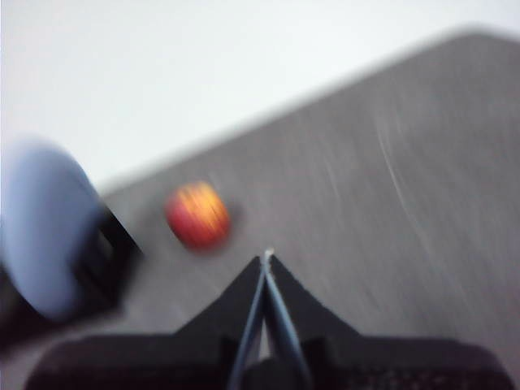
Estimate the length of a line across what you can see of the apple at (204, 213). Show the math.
Actual span ≈ 7.0 cm
Edges: (174, 233), (222, 202)
Apparent span = √((222 − 174)² + (233 − 202)²) = 57 px
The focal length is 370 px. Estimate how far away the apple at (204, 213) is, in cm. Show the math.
Depth = focal length × actual span / apparent span = 370 × 7.0 / 57 = 45.4 cm
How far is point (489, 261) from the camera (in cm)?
30.2
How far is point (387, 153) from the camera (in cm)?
49.5
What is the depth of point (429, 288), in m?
0.30
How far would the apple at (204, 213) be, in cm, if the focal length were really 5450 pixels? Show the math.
Depth = focal length × actual span / apparent span = 5450 × 7.0 / 57 = 669.3 cm
